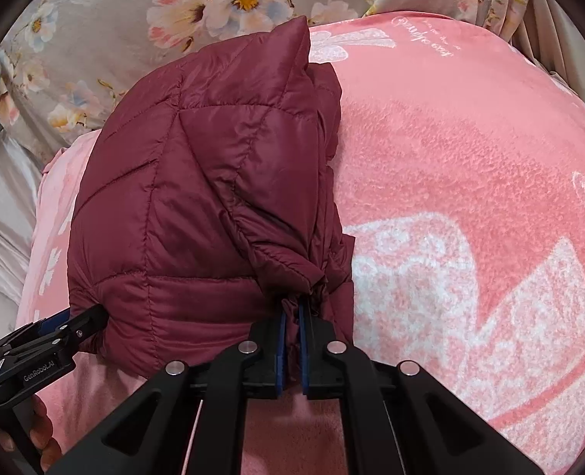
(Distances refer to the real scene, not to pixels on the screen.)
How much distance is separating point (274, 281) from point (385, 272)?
0.06m

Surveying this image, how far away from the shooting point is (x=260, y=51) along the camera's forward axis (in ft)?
0.37

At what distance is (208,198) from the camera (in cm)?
10.3

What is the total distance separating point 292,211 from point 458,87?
0.959 feet

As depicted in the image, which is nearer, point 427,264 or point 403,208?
point 427,264

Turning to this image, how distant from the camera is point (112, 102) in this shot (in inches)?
19.58

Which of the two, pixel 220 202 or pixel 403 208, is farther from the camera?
pixel 403 208

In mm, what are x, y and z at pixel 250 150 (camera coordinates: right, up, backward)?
(-19, 40, -103)

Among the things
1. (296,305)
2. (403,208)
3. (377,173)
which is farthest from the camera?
(377,173)

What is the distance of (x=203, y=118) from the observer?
0.352 feet

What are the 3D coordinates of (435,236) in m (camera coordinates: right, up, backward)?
(0.085, 0.001, -0.122)

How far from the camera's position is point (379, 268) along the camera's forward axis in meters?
0.12

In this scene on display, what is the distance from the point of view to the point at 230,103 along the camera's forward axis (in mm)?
107

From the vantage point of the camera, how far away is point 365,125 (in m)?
0.19

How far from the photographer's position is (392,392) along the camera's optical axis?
0.195 feet

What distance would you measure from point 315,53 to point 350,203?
364 mm

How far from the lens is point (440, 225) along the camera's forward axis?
0.12 metres

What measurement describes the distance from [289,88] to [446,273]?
133 mm

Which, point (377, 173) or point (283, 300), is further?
point (377, 173)

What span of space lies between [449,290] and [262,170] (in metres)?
0.11

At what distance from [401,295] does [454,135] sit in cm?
15.3

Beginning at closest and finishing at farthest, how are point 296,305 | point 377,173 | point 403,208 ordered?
point 296,305
point 403,208
point 377,173

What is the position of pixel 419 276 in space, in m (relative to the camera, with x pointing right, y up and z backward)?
(0.069, -0.021, -0.114)
